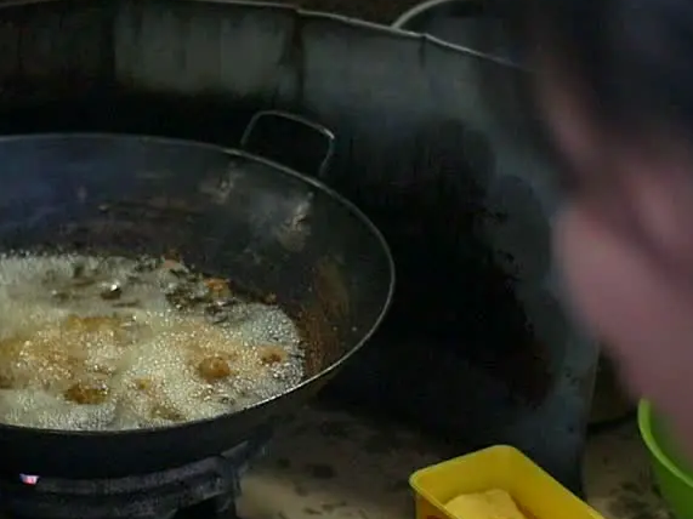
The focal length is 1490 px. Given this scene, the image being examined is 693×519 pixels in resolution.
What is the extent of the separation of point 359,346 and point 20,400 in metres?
0.31

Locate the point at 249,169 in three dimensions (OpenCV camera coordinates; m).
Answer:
(-0.10, -0.09, 1.53)

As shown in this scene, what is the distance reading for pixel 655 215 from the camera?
0.59 metres

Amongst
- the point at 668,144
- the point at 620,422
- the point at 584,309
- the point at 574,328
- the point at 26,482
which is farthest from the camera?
the point at 620,422

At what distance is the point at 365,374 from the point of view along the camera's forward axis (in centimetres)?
173

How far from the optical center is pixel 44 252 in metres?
1.55

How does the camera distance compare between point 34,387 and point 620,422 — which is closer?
point 34,387

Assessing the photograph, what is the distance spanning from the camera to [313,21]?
5.14 feet

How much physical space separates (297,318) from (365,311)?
128 mm

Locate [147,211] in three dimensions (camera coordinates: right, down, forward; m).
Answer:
(-0.21, -0.05, 1.56)

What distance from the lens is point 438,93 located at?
1514mm

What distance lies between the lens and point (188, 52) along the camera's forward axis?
1612 mm

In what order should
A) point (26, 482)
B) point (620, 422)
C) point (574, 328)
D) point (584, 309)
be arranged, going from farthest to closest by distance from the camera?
point (620, 422)
point (574, 328)
point (26, 482)
point (584, 309)

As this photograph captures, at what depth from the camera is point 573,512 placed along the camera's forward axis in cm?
148

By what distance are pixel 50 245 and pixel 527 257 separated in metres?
0.49

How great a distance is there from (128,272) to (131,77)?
234 mm

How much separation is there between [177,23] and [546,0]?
1.07 meters

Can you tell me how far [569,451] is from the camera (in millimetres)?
1569

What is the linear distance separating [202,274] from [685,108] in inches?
40.5

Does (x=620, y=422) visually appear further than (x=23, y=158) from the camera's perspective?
Yes

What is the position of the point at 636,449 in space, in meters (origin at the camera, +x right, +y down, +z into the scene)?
(0.34, 0.22, 1.76)

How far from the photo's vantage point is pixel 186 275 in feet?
5.04

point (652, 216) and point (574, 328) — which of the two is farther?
point (574, 328)
